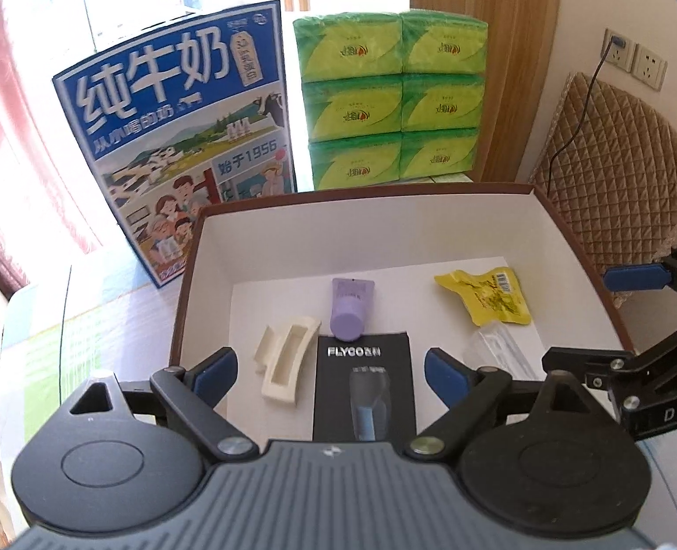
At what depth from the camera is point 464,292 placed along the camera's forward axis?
32.0 centimetres

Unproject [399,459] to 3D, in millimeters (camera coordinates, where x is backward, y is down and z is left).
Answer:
(-56, 36, -12)

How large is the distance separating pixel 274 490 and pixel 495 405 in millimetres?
62

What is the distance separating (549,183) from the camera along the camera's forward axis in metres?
0.706

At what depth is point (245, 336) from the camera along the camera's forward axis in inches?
12.83

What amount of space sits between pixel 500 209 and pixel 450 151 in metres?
0.181

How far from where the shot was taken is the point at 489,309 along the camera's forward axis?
0.307 meters

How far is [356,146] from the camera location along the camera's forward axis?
41.9 cm

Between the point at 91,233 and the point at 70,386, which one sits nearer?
the point at 70,386

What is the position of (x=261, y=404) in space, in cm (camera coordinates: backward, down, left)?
(-28.1, 12.1, 7.1)

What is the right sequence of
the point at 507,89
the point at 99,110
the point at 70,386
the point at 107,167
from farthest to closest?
the point at 507,89, the point at 70,386, the point at 107,167, the point at 99,110

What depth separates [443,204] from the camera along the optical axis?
1.012ft

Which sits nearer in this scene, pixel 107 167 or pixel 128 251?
pixel 107 167

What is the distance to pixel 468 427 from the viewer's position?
2.63 inches

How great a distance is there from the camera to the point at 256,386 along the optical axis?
0.292 metres

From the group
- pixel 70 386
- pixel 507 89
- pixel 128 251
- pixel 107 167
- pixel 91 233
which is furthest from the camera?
pixel 91 233

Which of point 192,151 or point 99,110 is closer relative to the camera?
point 99,110

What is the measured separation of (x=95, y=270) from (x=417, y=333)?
0.445 m

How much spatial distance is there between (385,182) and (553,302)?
294 mm

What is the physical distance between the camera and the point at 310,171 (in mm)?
439

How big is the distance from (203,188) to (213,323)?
0.493 ft

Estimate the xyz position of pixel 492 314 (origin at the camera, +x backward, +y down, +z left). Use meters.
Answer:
(-0.304, 0.040, -0.156)

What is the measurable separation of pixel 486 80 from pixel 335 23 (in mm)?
425
